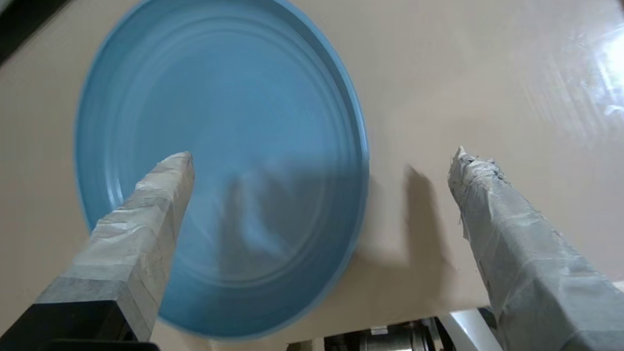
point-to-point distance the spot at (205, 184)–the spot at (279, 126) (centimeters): 6.4
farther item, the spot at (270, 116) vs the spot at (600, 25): spot at (270, 116)
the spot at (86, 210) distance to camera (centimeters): 23.7
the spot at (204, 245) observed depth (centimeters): 23.6
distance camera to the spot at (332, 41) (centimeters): 19.3
